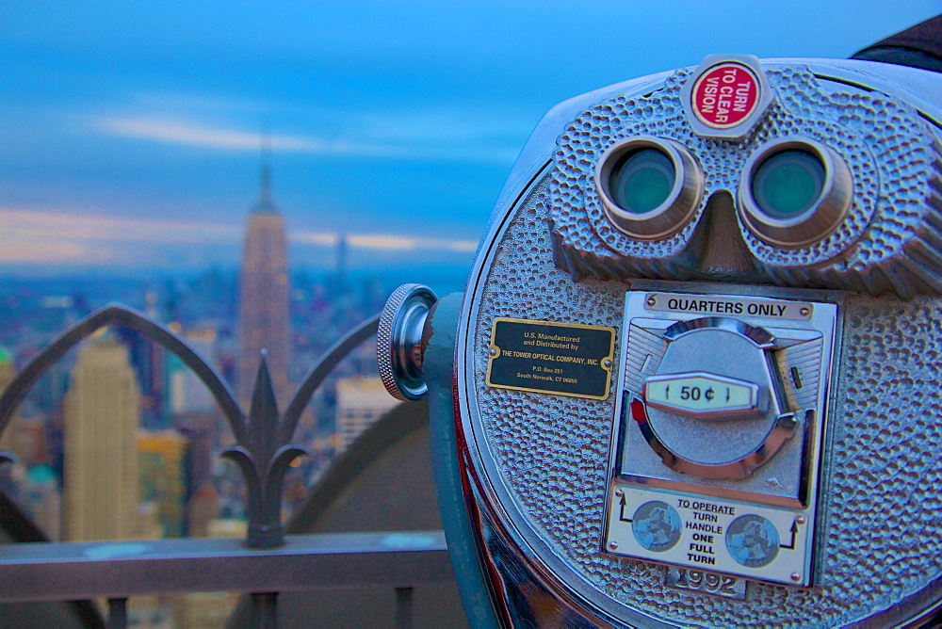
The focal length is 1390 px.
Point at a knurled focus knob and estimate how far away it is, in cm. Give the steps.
Location: (403, 341)
Edges: (398, 398), (408, 284)
Apparent span = √((408 − 398)² + (398 − 284)²) = 114 px
Real span ≈ 6.3 cm
Distance = focal length × real span / apparent span = 1390 × 6.3 / 114 = 76.8 cm
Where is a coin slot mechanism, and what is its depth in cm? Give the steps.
Location: (723, 435)
Edges: (712, 593), (735, 297)
Apparent span = √((735 − 712)² + (593 − 297)²) = 297 px
Real span ≈ 13.3 cm
Distance = focal length × real span / apparent span = 1390 × 13.3 / 297 = 62.2 cm
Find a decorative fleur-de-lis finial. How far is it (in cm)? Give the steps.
Location: (264, 462)
Edges: (262, 349), (264, 547)
Apparent span = √((264 − 262)² + (547 − 349)²) = 198 px
Real span ≈ 14.2 cm
Distance = focal length × real span / apparent span = 1390 × 14.2 / 198 = 99.7 cm
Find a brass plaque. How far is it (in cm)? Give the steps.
Location: (551, 358)
Edges: (490, 352), (611, 362)
Apparent span = √((611 − 490)² + (362 − 352)²) = 121 px
Real span ≈ 6.0 cm
Distance = focal length × real span / apparent span = 1390 × 6.0 / 121 = 68.9 cm
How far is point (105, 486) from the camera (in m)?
1.088
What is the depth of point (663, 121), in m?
0.644
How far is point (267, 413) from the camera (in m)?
0.994
